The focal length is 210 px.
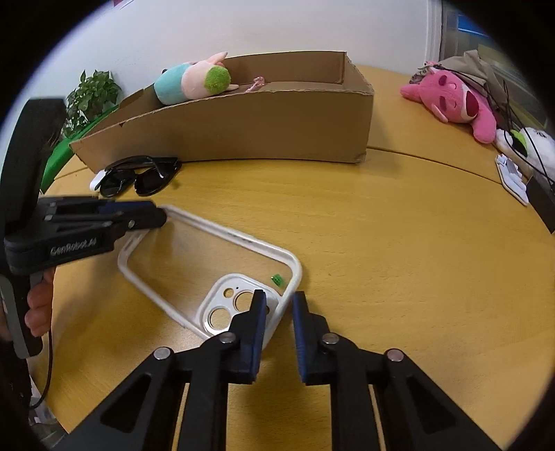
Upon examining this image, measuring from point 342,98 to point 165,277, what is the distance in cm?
19.7

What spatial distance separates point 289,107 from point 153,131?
0.486 ft

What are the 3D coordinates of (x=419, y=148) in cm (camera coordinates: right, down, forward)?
(18.4, -12.0, 21.7)

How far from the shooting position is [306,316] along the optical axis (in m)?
0.09

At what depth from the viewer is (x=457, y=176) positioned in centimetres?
18.3

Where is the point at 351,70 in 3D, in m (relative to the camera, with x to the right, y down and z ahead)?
(0.108, -0.253, 0.230)

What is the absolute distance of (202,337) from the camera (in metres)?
0.12

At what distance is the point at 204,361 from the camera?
6.2 centimetres

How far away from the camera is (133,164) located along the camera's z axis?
0.21m

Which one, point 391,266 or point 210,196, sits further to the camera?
point 210,196

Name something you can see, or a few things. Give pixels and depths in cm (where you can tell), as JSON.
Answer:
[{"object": "white plush", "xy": [527, 146]}, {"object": "plush toy", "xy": [190, 81], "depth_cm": 31.5}, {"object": "green plant", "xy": [92, 93]}, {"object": "pink plush", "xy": [453, 101]}, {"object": "cardboard box", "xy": [242, 128], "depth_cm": 17.7}]

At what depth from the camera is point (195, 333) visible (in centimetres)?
11.9

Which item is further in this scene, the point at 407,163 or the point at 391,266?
the point at 407,163

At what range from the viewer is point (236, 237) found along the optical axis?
15.7cm

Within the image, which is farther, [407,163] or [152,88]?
[152,88]

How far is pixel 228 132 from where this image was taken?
7.19 inches

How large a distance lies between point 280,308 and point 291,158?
0.15 meters

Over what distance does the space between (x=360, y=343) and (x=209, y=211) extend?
15.5cm
